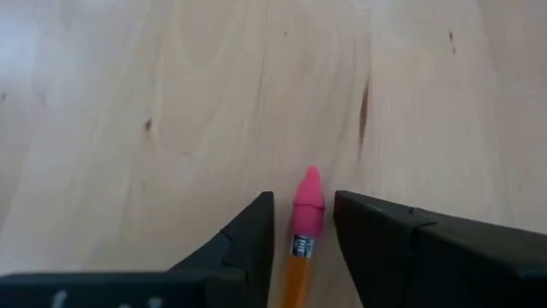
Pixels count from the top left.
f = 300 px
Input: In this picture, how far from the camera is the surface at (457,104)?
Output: 11.4 cm.
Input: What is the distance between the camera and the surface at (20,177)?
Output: 12.3 cm.
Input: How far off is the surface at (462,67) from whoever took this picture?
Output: 11.9 cm.
